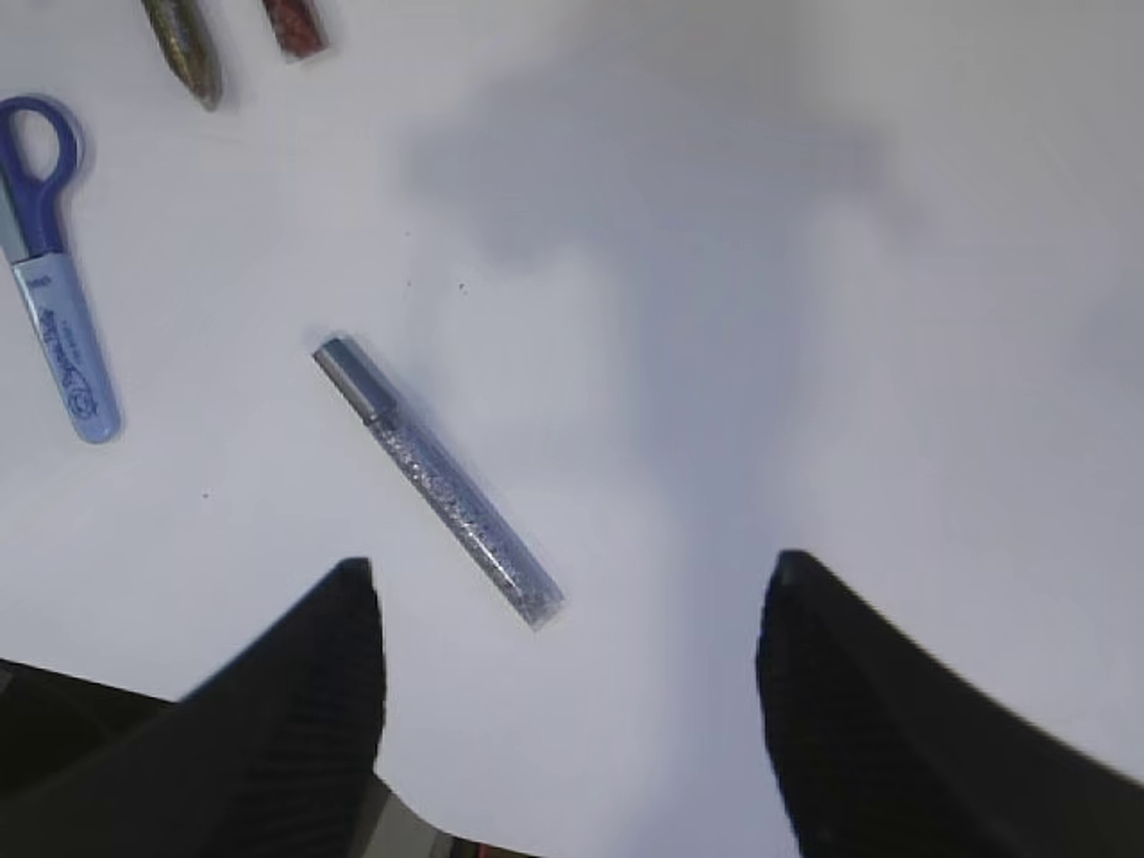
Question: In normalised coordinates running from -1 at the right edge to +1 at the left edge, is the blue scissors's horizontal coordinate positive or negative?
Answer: positive

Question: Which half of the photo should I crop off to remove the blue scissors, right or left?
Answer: left

